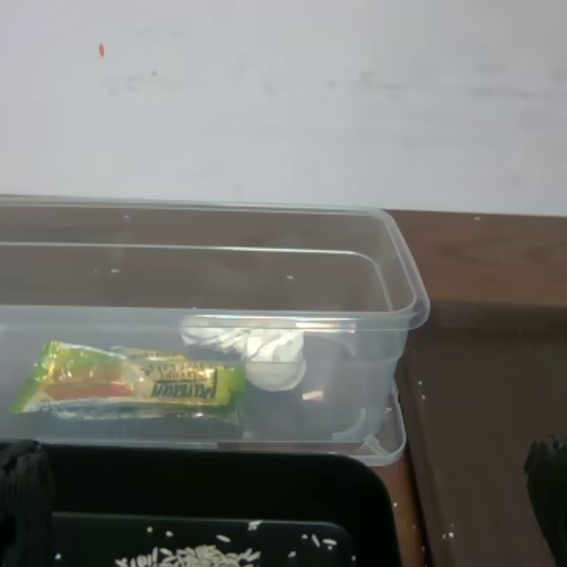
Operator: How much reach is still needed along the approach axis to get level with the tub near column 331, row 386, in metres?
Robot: 0.150
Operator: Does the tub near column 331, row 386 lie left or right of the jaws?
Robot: right
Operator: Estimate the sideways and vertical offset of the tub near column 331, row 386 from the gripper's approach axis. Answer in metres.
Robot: 0.024 right, 0.097 down
